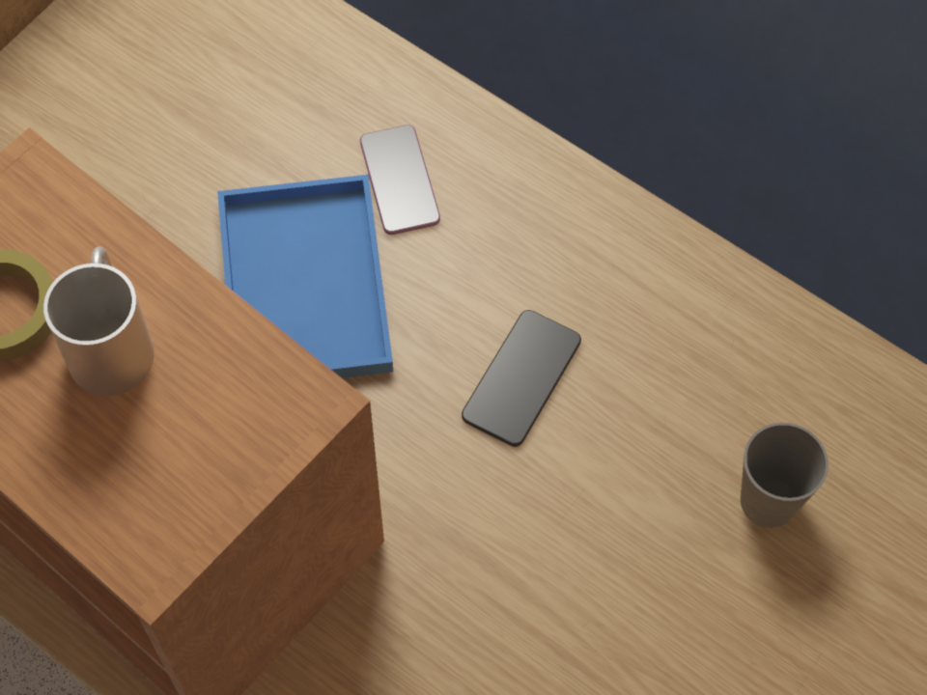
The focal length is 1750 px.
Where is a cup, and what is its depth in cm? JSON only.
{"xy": [780, 473], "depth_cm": 191.7}
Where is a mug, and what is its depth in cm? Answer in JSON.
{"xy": [95, 317], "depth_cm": 158.8}
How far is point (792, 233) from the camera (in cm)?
233.7
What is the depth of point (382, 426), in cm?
195.7
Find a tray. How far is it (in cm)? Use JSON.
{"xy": [311, 267], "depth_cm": 204.3}
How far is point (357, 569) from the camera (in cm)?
188.1
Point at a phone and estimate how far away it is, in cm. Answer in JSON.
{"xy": [520, 377], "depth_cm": 197.6}
